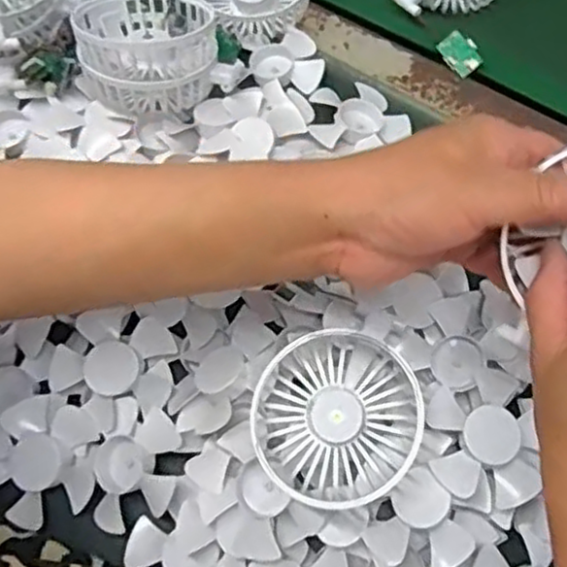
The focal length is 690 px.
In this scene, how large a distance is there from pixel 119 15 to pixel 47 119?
0.089 meters

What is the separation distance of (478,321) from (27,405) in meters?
0.274

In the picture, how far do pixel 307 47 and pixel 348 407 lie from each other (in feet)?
0.881

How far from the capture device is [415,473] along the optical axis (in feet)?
1.267

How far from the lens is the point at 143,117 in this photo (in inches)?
19.17

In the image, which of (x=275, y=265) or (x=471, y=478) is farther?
(x=471, y=478)

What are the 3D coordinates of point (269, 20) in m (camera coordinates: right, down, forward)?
(-0.010, -0.193, 0.500)

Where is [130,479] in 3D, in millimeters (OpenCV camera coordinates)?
(-85, 111, 433)

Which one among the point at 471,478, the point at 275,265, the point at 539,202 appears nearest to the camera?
the point at 539,202

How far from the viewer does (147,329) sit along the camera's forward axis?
0.439 metres

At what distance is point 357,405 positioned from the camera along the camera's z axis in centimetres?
38.8

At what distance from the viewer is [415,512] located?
14.89 inches

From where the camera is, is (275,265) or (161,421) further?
(161,421)

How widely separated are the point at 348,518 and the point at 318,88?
28.1 cm

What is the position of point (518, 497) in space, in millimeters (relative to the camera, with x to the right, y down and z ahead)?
(127, 114, 368)

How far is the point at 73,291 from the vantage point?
0.344 meters

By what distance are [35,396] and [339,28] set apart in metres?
0.327

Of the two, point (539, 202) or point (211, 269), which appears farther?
point (211, 269)

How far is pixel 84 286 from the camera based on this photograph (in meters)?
0.339

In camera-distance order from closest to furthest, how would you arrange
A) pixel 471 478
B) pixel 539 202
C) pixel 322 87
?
pixel 539 202
pixel 471 478
pixel 322 87

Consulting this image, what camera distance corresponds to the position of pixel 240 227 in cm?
30.0

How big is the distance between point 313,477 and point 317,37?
0.316 metres

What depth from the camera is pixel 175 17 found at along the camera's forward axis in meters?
0.495
